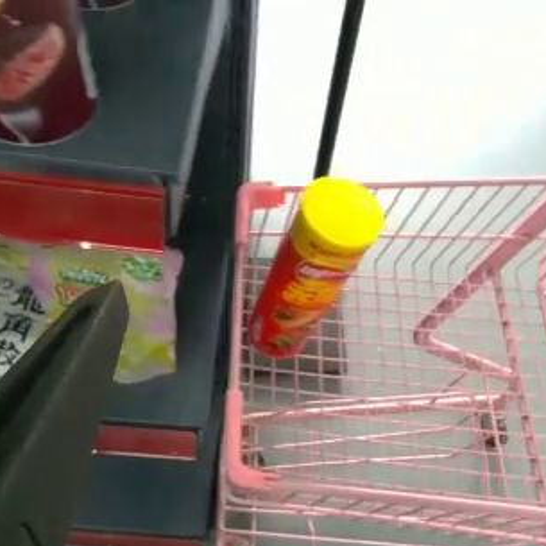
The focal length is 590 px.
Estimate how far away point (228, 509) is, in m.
1.017
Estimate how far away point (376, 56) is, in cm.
189.5
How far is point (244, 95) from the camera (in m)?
0.622
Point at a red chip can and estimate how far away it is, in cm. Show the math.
Pixel: (310, 265)
Endpoints: (278, 253), (345, 282)
Size in the image = sqrt((345 - 278)^2 + (282 - 253)^2) = 73 px
Actual size ≈ 6.3 cm
Distance = focal length * actual size / size in the image = 590 * 6.3 / 73 = 50.9 cm
